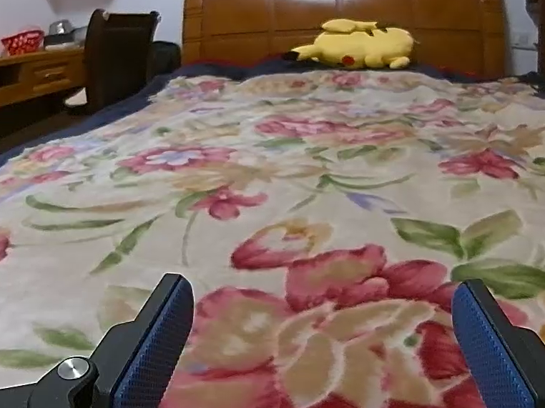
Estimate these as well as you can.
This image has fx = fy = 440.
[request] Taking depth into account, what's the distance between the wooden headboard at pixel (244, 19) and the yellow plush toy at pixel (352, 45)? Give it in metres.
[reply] 0.56 metres
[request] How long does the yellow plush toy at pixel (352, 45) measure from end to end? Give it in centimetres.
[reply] 39 centimetres
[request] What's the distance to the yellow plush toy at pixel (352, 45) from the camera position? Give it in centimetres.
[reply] 168 centimetres
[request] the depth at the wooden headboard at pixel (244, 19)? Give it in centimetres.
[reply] 191 centimetres
